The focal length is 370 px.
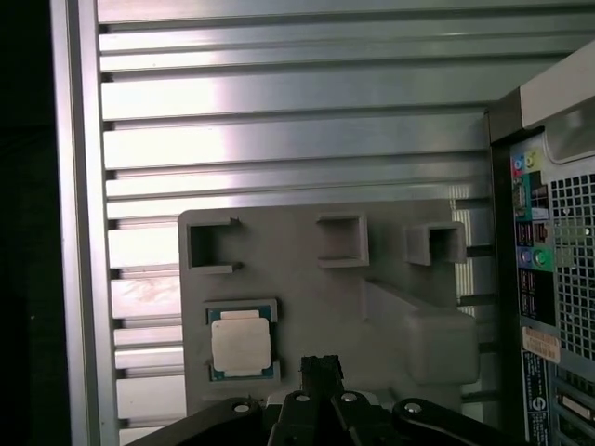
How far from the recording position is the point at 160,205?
0.970 feet

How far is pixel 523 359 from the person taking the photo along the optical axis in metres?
0.28

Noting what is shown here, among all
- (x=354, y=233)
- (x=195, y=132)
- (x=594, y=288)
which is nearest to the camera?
(x=594, y=288)

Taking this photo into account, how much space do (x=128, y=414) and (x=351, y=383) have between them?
7.06 inches

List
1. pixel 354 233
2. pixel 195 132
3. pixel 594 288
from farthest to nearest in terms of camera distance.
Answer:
pixel 195 132 → pixel 354 233 → pixel 594 288

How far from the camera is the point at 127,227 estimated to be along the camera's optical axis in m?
0.30

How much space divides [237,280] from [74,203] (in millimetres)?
144

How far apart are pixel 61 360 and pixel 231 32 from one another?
3.942ft

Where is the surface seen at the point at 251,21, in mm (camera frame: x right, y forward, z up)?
(-37, 298, 168)

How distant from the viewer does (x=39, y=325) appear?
1.12 meters

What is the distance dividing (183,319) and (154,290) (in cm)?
3.4

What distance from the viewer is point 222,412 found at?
10.3 cm

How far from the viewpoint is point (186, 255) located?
24.8 centimetres

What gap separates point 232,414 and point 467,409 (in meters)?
0.27

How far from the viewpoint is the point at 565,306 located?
0.23 meters

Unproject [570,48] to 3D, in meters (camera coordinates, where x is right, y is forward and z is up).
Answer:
(0.227, 0.301, 0.148)

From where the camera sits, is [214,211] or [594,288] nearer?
[594,288]

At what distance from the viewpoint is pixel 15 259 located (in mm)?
1123

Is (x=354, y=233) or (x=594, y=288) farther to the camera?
(x=354, y=233)

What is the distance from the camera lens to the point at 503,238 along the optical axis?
283 millimetres

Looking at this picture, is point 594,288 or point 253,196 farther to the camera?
point 253,196

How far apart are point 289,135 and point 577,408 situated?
11.24 inches

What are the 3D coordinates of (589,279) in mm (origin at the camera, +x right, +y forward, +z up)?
(174, 216, -30)
